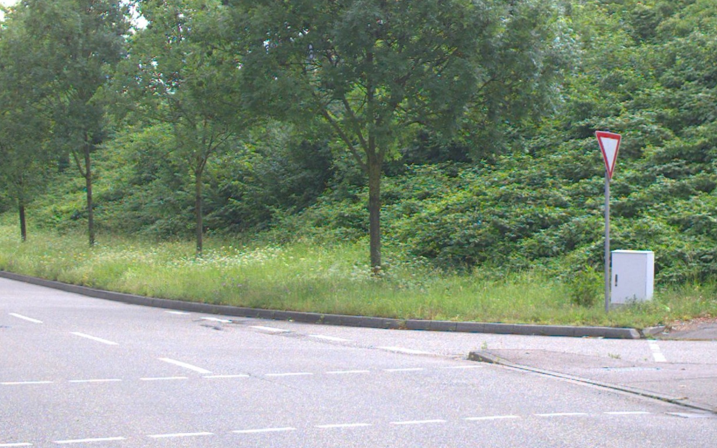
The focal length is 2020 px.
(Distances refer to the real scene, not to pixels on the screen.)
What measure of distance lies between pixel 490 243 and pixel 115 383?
70.5 ft

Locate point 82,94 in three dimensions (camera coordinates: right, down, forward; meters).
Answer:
(-9.16, -4.28, 67.21)

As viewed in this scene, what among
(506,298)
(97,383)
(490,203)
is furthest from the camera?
(490,203)

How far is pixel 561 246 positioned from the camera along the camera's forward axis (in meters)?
37.8

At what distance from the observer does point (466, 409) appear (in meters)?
16.7

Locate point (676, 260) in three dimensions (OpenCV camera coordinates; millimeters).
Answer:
(5539, 633, 35178)

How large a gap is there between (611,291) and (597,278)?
0.41m

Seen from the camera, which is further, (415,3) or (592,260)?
(415,3)

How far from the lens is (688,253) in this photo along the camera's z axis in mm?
35187

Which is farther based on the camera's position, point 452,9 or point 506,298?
point 452,9

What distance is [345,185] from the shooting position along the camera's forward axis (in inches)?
2141

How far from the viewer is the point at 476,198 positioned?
44.0 metres

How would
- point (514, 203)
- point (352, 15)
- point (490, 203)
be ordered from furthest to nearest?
point (490, 203)
point (514, 203)
point (352, 15)

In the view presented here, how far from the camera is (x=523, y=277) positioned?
1433 inches

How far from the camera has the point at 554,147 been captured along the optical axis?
152 ft

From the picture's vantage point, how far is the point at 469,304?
32677mm

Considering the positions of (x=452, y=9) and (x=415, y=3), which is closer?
(x=452, y=9)

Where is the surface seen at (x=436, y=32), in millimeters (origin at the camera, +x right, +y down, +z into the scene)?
(1428, -3481, 36865)

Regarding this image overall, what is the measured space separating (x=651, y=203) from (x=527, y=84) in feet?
12.8

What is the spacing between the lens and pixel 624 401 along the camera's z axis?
17.9m

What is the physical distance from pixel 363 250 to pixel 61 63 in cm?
2340

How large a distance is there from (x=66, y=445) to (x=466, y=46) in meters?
24.2

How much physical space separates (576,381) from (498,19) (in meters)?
17.8
